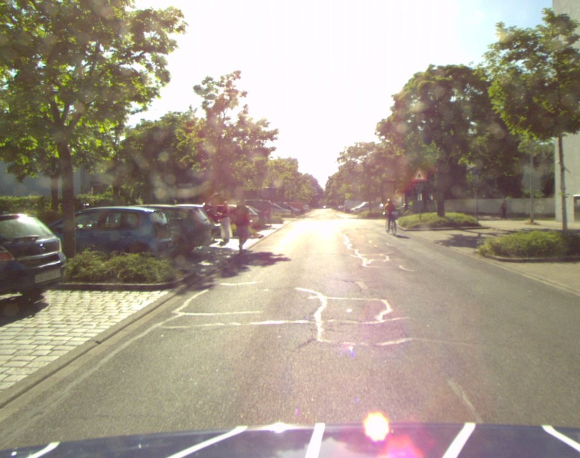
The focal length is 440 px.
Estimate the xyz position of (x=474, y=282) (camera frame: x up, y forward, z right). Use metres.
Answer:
(-1.11, 9.12, 3.90)

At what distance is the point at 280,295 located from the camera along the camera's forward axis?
8.21 m

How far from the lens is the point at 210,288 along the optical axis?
9.30 metres

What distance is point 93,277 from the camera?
342 inches

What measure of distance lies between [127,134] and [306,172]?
92.4ft

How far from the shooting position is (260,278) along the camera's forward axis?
33.4 ft

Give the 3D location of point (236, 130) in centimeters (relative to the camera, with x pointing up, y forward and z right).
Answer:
(426, 1912, -224)

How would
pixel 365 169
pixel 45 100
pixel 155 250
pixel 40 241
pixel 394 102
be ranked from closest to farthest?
1. pixel 40 241
2. pixel 45 100
3. pixel 155 250
4. pixel 394 102
5. pixel 365 169

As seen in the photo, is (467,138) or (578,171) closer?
(467,138)

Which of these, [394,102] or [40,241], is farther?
[394,102]

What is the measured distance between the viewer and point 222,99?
19.2 meters

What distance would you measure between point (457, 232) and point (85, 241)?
17.6 m

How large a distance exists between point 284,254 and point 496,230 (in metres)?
13.0

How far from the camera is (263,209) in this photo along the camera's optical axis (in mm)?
31225

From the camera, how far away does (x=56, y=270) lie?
7299 millimetres

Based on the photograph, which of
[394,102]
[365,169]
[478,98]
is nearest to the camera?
[478,98]

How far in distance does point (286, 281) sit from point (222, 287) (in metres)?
1.33

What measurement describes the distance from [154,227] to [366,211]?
141 ft

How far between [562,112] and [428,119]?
10.8 meters

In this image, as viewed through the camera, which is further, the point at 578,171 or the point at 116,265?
the point at 578,171

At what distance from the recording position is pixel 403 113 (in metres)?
22.8

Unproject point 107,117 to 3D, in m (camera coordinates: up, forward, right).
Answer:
(2.26, 9.07, -3.63)

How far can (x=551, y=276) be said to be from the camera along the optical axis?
9.63m
